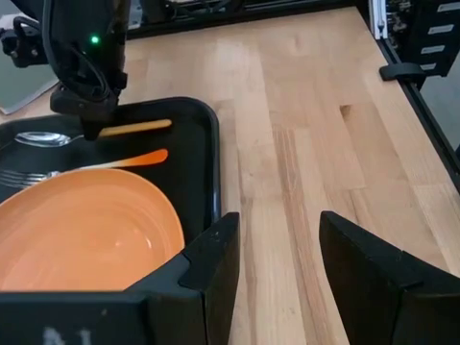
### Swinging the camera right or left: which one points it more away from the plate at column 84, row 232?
right

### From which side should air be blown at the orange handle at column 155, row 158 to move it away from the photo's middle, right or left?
right

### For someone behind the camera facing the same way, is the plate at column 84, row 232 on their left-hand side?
yes

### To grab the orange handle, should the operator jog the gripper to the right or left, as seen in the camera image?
left

